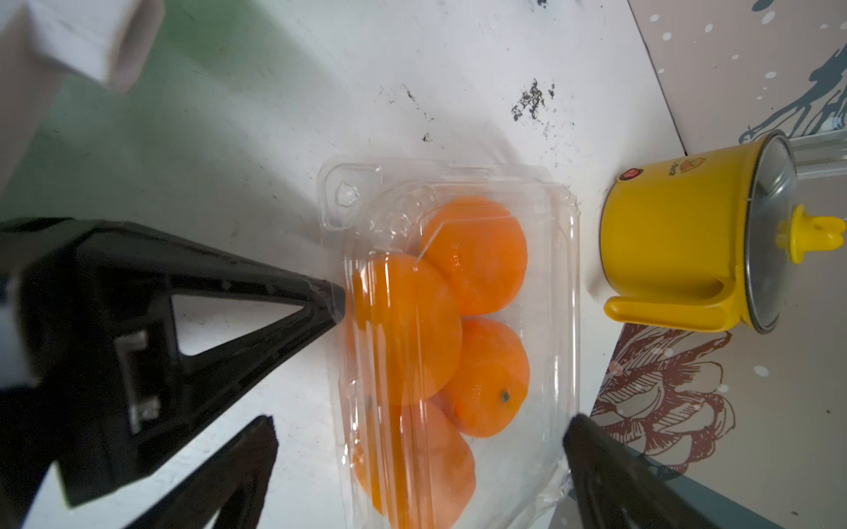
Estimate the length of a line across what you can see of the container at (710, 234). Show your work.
Physical size: about 14.8 cm
Opposite edges: (696, 154), (739, 320)
Size in the image = sqrt((739 - 696)^2 + (320 - 154)^2) = 171 px
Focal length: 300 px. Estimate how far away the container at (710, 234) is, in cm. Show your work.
Distance = focal length * physical size / size in the image = 300 * 14.8 / 171 = 26.0 cm
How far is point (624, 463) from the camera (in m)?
0.072
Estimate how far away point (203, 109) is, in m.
0.150
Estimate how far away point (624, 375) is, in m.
0.418
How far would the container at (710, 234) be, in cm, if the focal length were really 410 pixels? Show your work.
Distance = focal length * physical size / size in the image = 410 * 14.8 / 171 = 35.5 cm
